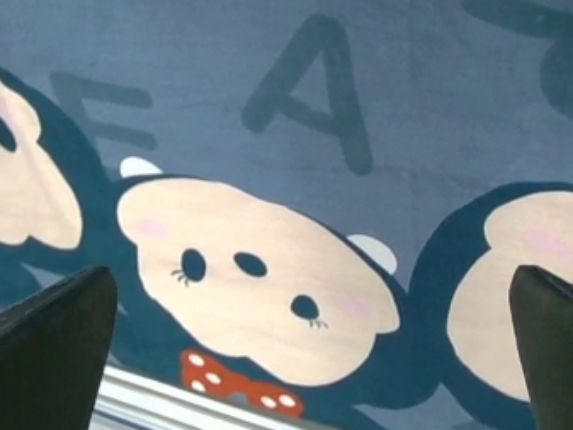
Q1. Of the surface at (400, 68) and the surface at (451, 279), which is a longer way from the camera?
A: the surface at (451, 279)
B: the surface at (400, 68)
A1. A

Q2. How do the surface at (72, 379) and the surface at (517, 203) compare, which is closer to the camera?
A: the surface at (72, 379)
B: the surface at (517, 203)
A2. A

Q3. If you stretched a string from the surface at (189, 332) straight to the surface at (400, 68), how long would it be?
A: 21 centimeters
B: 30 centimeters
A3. A

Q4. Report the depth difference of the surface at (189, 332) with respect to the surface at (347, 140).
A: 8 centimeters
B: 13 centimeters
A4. B

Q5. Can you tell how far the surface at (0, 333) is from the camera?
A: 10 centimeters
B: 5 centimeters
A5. A

